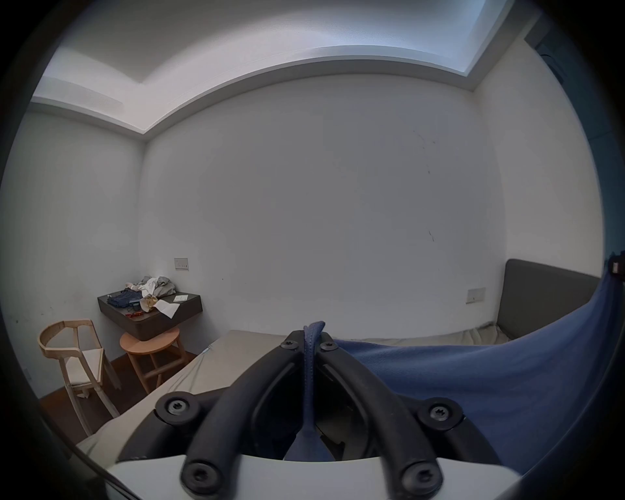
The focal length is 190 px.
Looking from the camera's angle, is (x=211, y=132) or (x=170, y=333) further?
(x=211, y=132)

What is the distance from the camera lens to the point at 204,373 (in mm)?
715

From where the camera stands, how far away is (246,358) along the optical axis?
89.4 cm

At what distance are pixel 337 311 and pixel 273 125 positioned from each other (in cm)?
129.7

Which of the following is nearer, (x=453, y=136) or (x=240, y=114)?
(x=453, y=136)

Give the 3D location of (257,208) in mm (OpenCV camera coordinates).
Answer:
(-347, -269, 1122)

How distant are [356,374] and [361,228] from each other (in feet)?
3.320

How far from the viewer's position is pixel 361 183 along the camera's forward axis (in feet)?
3.293

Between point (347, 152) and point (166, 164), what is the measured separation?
1607 millimetres

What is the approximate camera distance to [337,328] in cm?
109.0

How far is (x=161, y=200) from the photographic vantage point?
1.281m

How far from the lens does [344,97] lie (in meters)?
0.966

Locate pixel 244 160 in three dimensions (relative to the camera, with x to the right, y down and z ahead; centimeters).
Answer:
(-46.7, -61.6, 111.6)

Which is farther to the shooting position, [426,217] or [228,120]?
[228,120]

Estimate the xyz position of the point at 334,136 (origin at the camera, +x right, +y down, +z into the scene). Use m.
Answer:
(0.134, -0.712, 1.005)

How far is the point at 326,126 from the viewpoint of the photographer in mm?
1007

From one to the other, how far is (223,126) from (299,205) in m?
0.937

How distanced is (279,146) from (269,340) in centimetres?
126.3

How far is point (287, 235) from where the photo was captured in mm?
1102

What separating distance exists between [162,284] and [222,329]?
0.631 metres

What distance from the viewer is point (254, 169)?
110.8 cm
